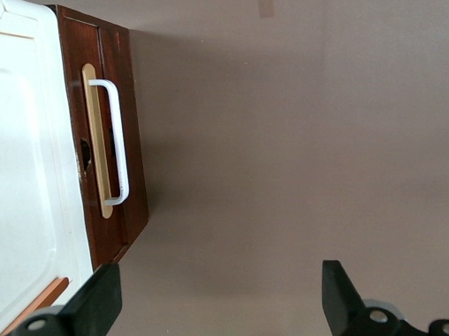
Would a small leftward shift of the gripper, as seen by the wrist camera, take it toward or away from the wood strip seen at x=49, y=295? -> toward
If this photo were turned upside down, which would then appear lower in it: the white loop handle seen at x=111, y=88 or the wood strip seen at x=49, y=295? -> the white loop handle
